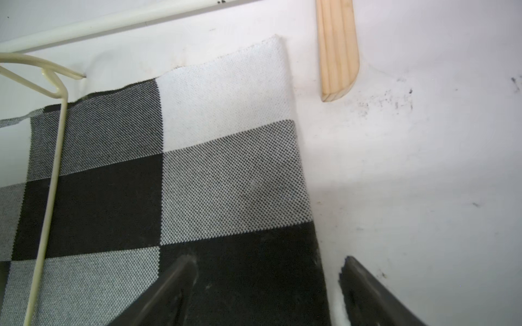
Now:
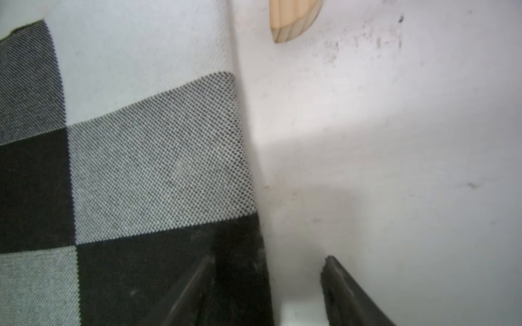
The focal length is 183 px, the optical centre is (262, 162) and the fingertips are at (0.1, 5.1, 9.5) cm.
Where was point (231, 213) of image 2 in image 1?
[294, 220]
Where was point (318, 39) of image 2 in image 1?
[353, 101]
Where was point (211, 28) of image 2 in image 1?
[281, 92]
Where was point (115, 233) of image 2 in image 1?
[195, 236]
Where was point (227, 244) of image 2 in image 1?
[291, 245]
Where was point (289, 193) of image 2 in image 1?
[337, 207]
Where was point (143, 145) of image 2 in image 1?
[224, 168]
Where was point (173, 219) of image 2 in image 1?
[246, 225]
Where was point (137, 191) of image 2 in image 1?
[216, 202]
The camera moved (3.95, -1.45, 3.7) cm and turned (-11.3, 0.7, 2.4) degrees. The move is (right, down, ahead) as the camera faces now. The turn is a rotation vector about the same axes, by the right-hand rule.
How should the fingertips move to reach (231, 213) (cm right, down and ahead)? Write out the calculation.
Match in image 1: (294, 220)
Lens distortion: small
Corrected for the turn = (294, 220) rotated by (11.3, -0.7, -2.4) degrees = (292, 181)
Shift in x = 292 - 231 = 61 px
Pixels from centre = 292 - 262 = 30 px
Depth = (focal length × move right - pixels from centre × move ahead) / shift = (183 × 3.95 - 30 × 3.7) / 61 = (722.85 - 111) / 61 = 611.85 / 61 = 10.0 cm
Right of the camera ≈ -1.7 cm
Down from the camera ≈ 2.6 cm
Offset = (right, down, depth) - fingertips = (-1.7, 2.6, 10.0) - (0.1, 5.1, 9.5) = (-1.8, -2.5, 0.5) cm
Between the fingers? no
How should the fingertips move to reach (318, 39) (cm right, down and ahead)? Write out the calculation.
Match in image 1: (353, 101)
Lens distortion: small
Corrected for the turn = (353, 101) rotated by (11.3, -0.7, -2.4) degrees = (355, 54)
Shift in x = 355 - 318 = 37 px
Pixels from centre = 355 - 262 = 93 px
Depth = (focal length × move right - pixels from centre × move ahead) / shift = (183 × 3.95 - 93 × 3.7) / 37 = (722.85 - 344.1) / 37 = 378.75 / 37 = 10.2 cm
Right of the camera ≈ 3.1 cm
Down from the camera ≈ -6.4 cm
Offset = (right, down, depth) - fingertips = (3.1, -6.4, 10.2) - (0.1, 5.1, 9.5) = (3.0, -11.5, 0.7) cm
Between the fingers? no
